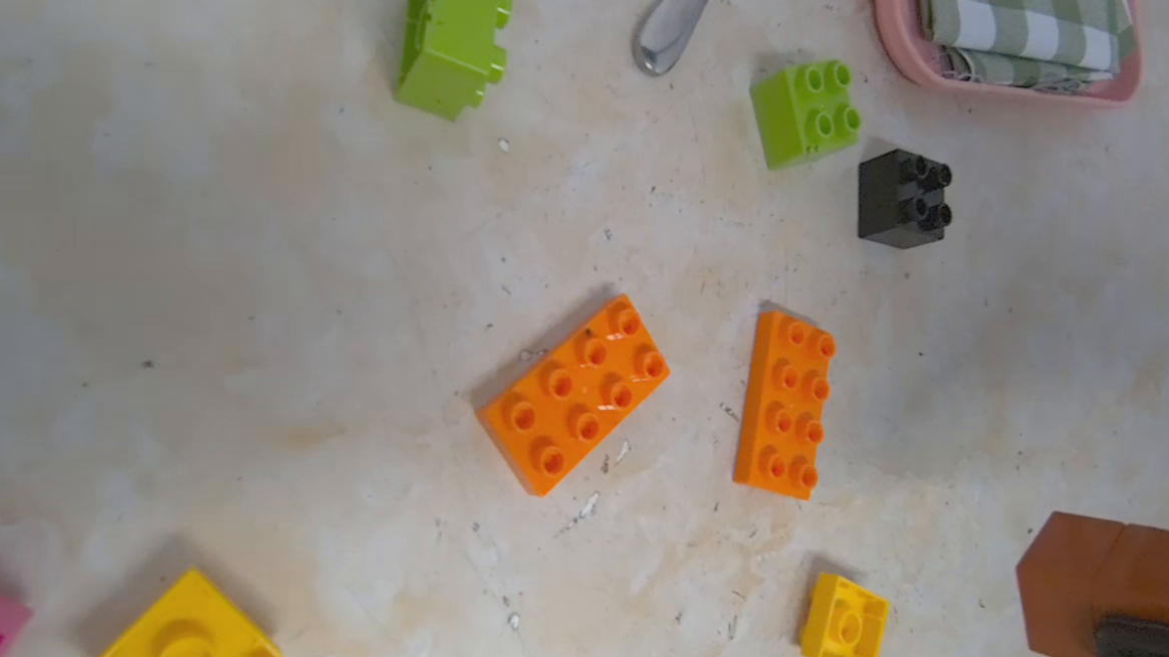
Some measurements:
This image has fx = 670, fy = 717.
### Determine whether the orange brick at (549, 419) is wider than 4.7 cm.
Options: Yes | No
No

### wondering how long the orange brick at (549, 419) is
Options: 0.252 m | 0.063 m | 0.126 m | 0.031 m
0.063 m

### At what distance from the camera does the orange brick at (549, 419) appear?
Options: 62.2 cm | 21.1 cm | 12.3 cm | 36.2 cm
21.1 cm

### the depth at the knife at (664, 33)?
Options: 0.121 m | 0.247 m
0.247 m

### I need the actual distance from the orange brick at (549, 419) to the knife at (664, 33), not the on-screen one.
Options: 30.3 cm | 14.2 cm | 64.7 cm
14.2 cm

